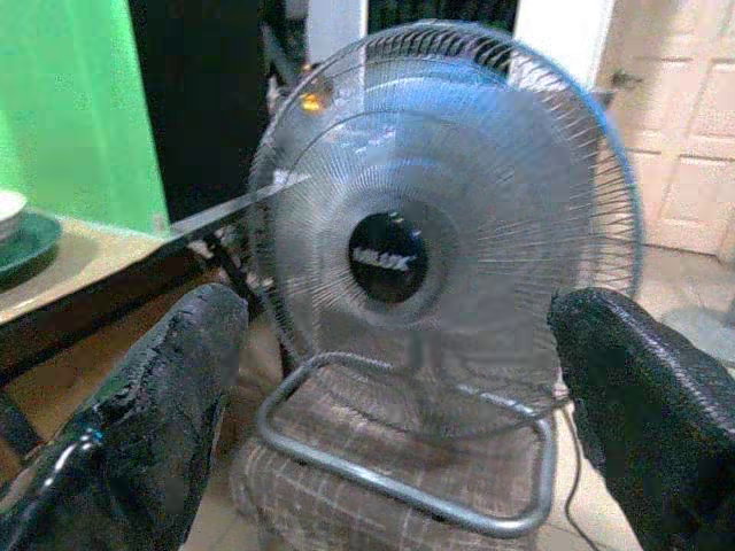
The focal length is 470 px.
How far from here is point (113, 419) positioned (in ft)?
0.198

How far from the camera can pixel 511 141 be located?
0.384m

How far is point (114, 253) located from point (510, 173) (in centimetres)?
43.6

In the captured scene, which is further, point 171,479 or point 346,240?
point 346,240

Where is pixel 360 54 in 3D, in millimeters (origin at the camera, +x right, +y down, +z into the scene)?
(-6, -201, 429)

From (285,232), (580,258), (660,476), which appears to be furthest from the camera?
(285,232)

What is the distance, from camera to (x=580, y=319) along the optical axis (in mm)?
88

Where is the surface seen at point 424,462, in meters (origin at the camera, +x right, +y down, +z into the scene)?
(0.069, 0.227, 0.555)

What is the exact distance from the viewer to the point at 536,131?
379mm

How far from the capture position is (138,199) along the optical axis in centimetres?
56.9

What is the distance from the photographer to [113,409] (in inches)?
2.41

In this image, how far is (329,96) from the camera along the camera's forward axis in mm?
445

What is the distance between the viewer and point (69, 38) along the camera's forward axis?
0.525 meters

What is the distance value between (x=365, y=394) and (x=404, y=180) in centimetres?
27.8

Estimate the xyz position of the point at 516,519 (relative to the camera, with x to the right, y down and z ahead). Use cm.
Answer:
(15.5, 25.6, 48.0)

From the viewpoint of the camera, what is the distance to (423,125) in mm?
407

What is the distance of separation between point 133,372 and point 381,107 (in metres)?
0.394

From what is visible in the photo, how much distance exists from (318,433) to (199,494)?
561 mm

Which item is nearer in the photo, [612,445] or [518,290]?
[612,445]

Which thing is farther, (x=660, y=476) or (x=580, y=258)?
(x=580, y=258)

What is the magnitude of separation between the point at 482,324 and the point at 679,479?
37.4 centimetres

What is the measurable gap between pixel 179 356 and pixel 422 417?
512 mm

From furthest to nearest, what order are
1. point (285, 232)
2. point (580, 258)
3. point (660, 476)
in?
point (285, 232) > point (580, 258) > point (660, 476)
